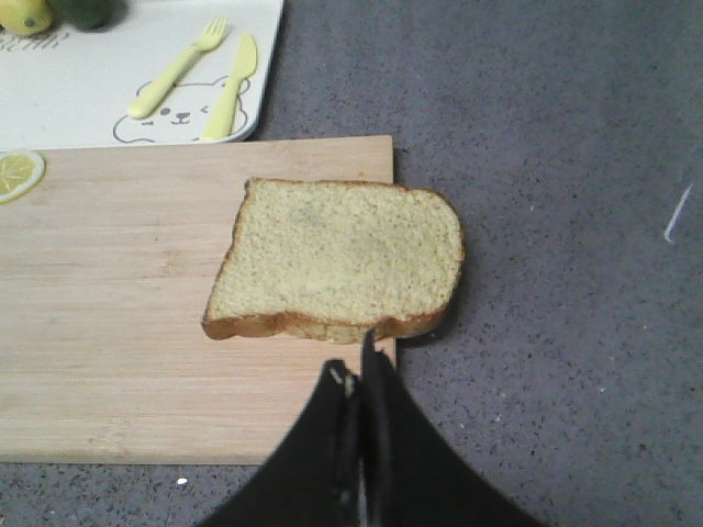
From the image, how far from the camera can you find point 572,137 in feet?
1.35

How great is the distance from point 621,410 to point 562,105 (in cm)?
25.4

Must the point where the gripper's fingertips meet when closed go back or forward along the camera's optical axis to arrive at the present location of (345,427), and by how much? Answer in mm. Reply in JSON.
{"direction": "back", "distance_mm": 31}

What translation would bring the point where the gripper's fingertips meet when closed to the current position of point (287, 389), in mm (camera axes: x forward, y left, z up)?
(170, 35, -41)

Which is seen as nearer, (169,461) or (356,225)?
(169,461)

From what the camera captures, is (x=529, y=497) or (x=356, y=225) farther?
(x=356, y=225)

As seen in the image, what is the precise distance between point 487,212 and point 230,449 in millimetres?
223

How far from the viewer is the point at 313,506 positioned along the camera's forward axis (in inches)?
2.54

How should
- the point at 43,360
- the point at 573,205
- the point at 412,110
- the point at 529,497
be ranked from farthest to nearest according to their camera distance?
the point at 412,110
the point at 573,205
the point at 43,360
the point at 529,497

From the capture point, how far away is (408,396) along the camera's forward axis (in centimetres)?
9.4

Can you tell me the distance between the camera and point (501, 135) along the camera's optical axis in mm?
420

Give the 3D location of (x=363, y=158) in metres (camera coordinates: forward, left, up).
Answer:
(0.393, -0.011, 0.067)

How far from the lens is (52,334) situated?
0.32 m

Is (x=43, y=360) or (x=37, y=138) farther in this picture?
(x=37, y=138)

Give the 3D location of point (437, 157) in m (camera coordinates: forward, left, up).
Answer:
(0.411, -0.068, 0.071)

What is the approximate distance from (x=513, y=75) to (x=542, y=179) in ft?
0.43

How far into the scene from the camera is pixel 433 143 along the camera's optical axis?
0.42 metres

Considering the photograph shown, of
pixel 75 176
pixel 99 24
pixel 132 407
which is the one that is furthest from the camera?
pixel 99 24

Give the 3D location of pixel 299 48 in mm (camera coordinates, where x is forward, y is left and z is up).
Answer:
(528, 47, 196)

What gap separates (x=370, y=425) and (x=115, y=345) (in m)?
0.26

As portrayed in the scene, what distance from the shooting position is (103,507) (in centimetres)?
27.1

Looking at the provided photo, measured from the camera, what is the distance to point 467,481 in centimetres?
7.0

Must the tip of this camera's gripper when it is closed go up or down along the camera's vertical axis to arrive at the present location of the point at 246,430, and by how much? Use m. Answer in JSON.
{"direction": "down", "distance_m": 0.059}

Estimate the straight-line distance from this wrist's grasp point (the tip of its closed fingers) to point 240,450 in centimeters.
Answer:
17.5

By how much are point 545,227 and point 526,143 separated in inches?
3.37

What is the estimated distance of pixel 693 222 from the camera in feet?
1.15

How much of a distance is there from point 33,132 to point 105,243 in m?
0.18
